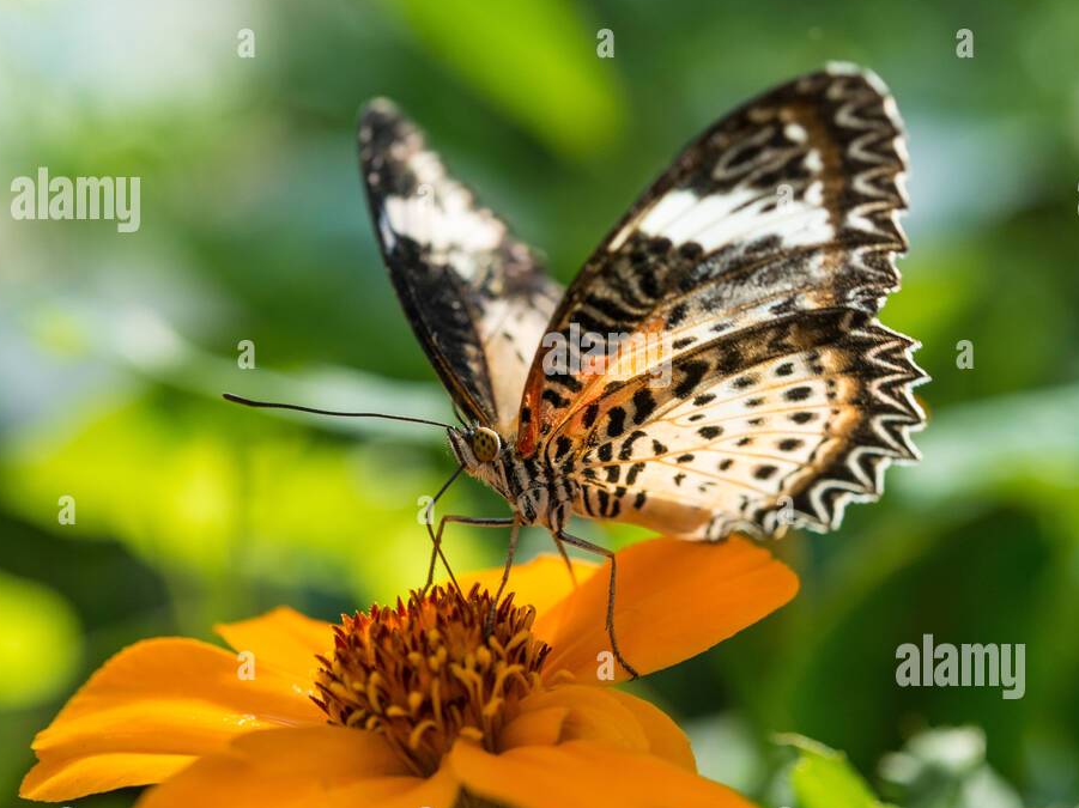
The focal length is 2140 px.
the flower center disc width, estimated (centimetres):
2.0
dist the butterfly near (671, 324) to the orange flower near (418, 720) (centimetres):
5.0
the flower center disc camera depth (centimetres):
17.8
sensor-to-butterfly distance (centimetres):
20.8
